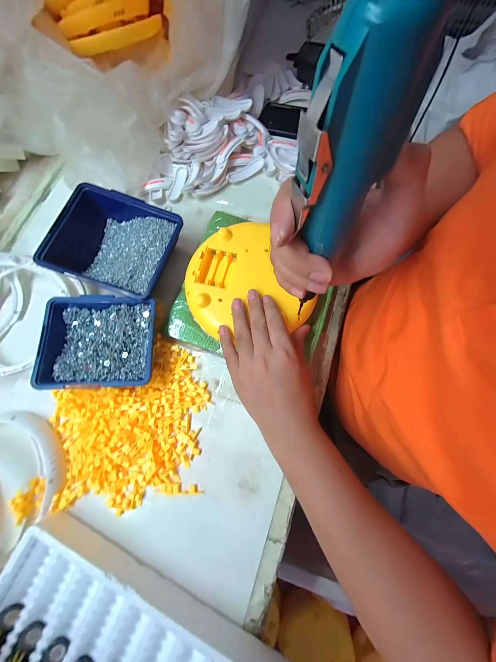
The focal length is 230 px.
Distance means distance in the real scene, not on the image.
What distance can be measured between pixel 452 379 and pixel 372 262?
11.1 centimetres

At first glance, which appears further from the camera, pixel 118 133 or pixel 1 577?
pixel 118 133

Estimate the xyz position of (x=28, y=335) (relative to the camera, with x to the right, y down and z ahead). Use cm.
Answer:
(-34.4, 0.7, 36.3)

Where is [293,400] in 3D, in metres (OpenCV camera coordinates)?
(0.047, 0.072, 0.241)

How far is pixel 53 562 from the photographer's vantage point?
0.260 m

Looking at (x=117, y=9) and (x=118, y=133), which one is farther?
(x=117, y=9)

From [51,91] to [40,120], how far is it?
113mm

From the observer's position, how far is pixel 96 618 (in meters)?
0.248

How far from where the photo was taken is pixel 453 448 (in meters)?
0.177

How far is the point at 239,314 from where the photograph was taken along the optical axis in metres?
0.282

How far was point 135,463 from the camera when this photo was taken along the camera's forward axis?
30.0 centimetres

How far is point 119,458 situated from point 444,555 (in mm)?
681

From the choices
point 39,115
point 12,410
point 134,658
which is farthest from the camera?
point 39,115

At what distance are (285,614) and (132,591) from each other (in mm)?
669

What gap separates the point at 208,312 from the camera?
30.1cm

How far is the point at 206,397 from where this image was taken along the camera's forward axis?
32.0 cm

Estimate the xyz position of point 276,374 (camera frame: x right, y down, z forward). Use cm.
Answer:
(3.0, 4.5, 24.1)

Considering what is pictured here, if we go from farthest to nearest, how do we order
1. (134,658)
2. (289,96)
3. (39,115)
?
1. (289,96)
2. (39,115)
3. (134,658)

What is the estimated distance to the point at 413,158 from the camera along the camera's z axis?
0.417 feet

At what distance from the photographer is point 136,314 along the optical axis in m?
0.324

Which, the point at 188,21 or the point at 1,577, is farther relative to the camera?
the point at 188,21

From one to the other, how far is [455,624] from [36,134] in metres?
0.816

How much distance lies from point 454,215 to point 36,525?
0.547m
